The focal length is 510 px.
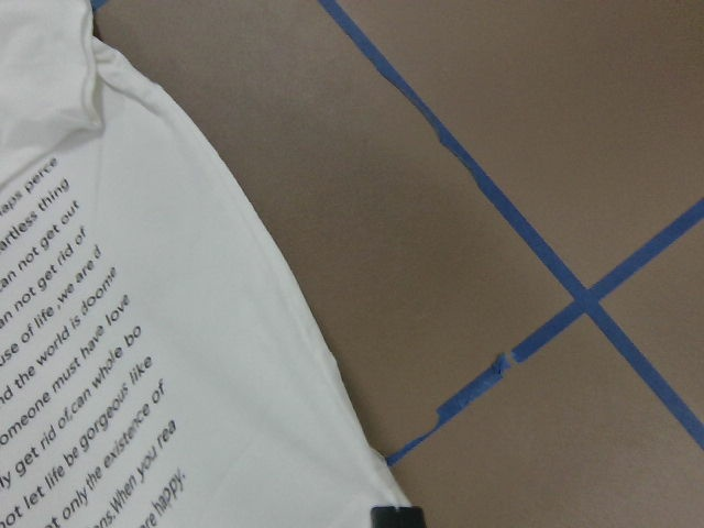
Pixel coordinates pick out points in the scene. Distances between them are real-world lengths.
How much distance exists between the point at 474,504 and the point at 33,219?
356 mm

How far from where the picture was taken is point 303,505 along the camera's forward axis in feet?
1.023

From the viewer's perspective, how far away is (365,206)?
0.343m

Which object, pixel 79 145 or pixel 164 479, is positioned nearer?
pixel 164 479

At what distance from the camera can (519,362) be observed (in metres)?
0.318

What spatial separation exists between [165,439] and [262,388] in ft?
0.236

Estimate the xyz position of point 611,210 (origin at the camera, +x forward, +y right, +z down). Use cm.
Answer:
(32.5, 16.5, -3.3)

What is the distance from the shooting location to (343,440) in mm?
313

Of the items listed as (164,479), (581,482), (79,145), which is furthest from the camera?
(79,145)

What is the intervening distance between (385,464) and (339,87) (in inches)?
9.97

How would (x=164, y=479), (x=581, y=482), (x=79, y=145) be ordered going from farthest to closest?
(x=79, y=145)
(x=164, y=479)
(x=581, y=482)

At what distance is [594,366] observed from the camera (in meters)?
0.313

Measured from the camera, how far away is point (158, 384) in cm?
33.5

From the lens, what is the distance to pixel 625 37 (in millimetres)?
339

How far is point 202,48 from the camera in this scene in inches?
14.65

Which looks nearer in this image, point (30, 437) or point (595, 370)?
point (595, 370)

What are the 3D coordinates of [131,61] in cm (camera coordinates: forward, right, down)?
(37.6, -16.4, -14.9)

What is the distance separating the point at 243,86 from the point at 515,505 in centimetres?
33.0

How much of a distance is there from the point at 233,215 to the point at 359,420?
0.160 metres

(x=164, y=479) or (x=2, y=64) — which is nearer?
(x=164, y=479)

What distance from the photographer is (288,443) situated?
319 mm

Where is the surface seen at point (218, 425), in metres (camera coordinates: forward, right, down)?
(0.327, -0.087, 0.105)

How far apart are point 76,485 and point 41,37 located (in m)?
0.324
